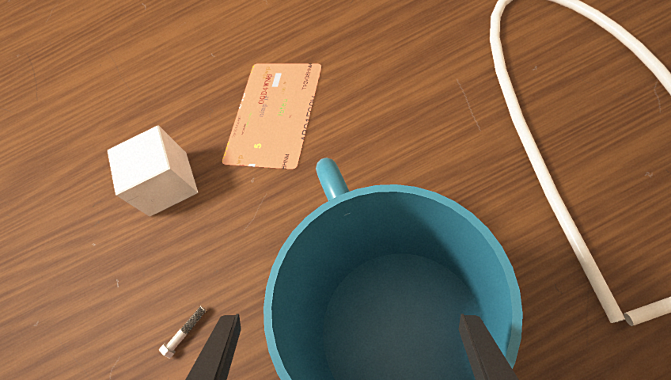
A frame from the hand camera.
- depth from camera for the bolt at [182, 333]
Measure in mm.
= 236
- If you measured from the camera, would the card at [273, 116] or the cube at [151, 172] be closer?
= cube
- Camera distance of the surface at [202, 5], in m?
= 0.365
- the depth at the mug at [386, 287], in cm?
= 22.6
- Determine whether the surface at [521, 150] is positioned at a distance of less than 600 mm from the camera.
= Yes.
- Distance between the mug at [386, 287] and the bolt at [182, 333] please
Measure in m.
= 0.115
